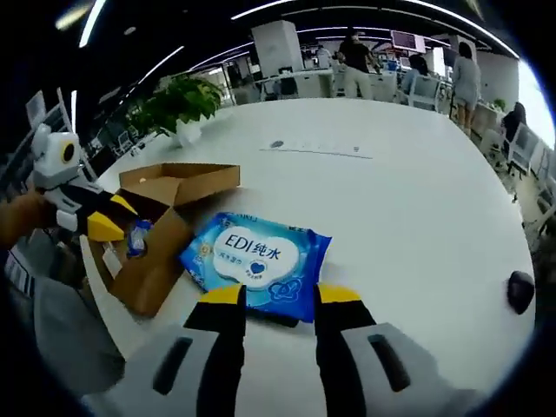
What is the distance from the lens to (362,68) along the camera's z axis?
171.8 centimetres

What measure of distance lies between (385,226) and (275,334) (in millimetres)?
207

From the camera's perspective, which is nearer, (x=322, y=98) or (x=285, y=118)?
(x=285, y=118)

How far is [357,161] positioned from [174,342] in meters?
0.406

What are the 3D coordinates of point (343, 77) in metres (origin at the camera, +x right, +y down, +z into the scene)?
(0.914, -1.810, 2.016)

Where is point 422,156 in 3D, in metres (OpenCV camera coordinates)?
(0.350, -0.119, 0.334)

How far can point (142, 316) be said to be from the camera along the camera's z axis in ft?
0.616

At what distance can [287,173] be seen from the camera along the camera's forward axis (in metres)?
0.373

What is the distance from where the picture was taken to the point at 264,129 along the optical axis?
23.33 inches

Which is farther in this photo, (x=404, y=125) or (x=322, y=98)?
(x=322, y=98)

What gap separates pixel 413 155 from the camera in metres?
0.340

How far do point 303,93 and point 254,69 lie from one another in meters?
3.149

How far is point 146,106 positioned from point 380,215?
32.26 inches

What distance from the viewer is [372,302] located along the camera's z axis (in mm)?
168

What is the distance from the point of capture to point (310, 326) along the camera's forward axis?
0.166 metres

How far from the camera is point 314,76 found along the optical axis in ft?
7.697

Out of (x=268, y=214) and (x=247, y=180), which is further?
(x=247, y=180)
